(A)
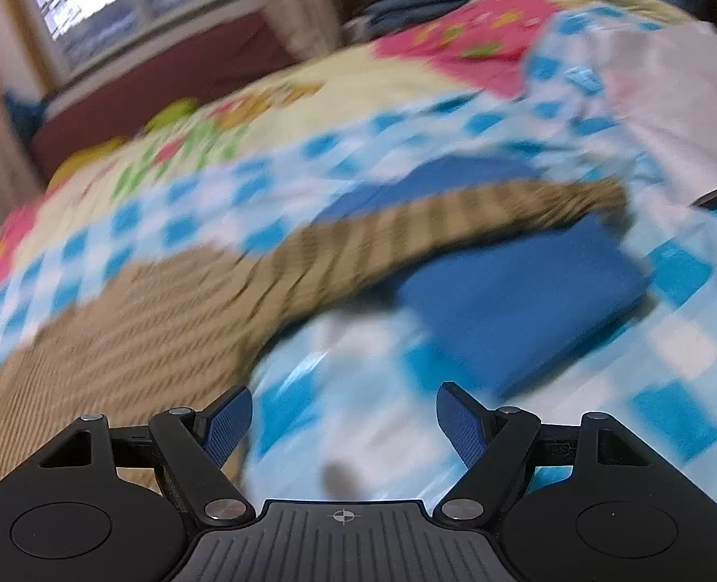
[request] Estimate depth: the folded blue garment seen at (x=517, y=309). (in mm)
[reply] about 230 millimetres
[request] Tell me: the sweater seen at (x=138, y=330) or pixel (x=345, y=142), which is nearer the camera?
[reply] the sweater seen at (x=138, y=330)
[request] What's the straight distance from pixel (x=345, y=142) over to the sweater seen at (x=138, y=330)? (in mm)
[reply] about 374 millimetres
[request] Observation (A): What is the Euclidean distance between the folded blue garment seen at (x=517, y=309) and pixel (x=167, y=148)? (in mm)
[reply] about 915 millimetres
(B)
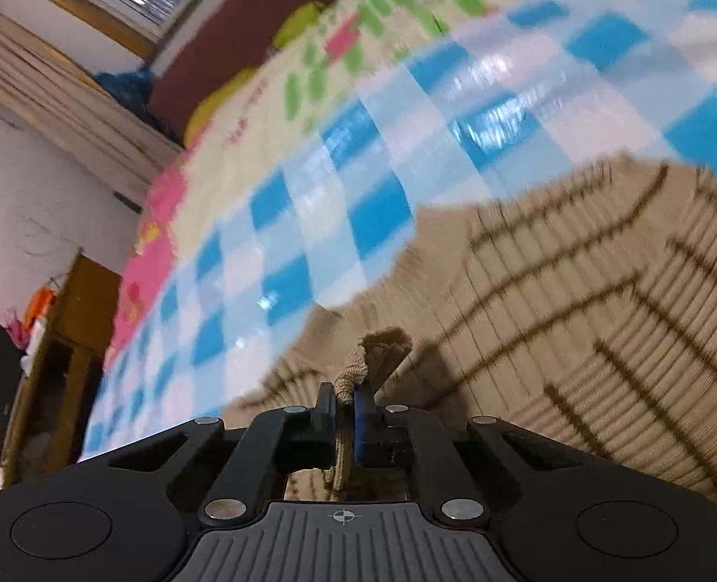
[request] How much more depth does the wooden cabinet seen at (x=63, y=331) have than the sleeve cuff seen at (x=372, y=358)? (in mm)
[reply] about 982 millimetres
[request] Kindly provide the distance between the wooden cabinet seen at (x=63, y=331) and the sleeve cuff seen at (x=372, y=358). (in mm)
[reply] about 1416 millimetres
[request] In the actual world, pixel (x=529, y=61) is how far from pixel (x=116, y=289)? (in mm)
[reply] about 1522 millimetres
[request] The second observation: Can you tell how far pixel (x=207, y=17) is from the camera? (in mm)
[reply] about 1626 millimetres
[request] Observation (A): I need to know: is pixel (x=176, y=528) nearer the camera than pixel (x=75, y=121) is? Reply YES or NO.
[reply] YES
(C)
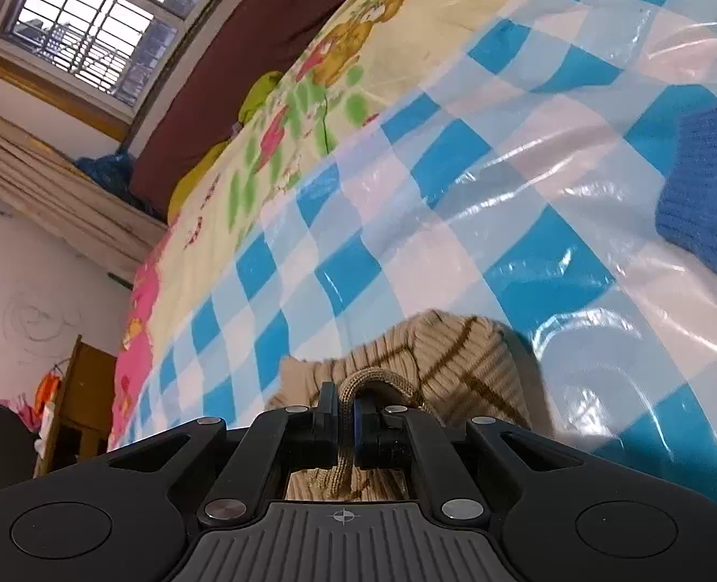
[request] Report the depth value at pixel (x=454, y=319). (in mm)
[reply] about 203 millimetres
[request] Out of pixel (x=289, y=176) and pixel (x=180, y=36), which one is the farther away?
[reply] pixel (x=180, y=36)
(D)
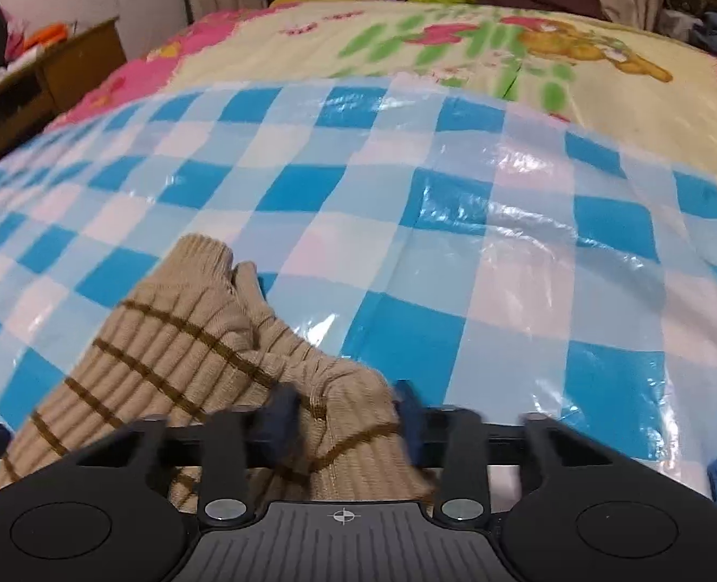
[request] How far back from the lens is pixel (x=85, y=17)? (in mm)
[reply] about 1259 millimetres
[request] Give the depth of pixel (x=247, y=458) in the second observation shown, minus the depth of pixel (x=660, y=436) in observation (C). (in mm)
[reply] -43 millimetres
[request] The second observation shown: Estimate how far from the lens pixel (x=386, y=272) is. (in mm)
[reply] about 271 millimetres
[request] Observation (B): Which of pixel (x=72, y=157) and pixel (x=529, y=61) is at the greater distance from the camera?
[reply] pixel (x=72, y=157)
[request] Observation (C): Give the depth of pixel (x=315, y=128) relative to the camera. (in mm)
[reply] about 451 millimetres
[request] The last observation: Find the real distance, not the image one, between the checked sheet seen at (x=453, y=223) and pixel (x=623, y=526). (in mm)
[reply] about 209 millimetres
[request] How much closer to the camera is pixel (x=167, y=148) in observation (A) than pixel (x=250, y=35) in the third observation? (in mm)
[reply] 710 millimetres
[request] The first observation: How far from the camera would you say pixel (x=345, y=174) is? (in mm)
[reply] about 446 millimetres
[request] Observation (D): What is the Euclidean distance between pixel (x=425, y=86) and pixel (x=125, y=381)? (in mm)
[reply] about 338 millimetres
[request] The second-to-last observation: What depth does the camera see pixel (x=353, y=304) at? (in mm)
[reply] about 285 millimetres
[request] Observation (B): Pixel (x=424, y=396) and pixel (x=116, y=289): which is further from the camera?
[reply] pixel (x=116, y=289)
